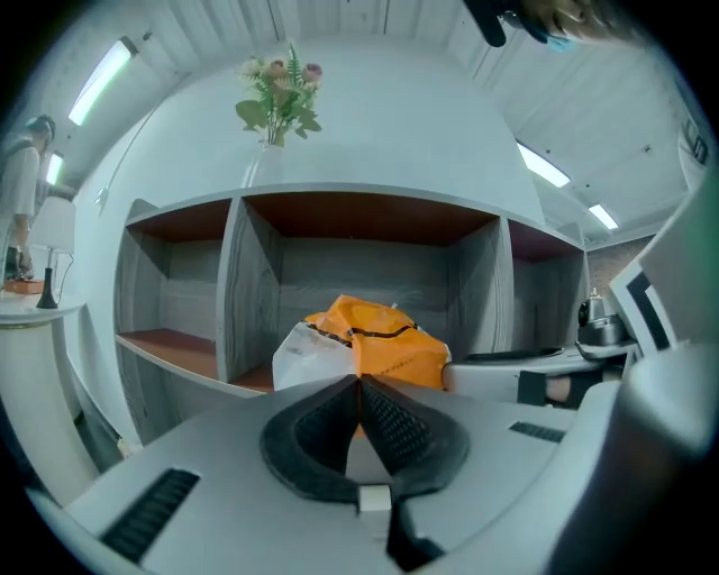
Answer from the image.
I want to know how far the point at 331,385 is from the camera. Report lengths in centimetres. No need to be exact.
9 cm
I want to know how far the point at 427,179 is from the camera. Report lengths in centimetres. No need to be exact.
31 cm
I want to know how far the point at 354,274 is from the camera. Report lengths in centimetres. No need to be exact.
28 cm
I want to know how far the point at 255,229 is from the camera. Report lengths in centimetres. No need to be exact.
19 cm
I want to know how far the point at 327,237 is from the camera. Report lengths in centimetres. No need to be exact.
28 cm
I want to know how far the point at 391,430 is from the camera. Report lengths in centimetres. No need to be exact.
7 cm
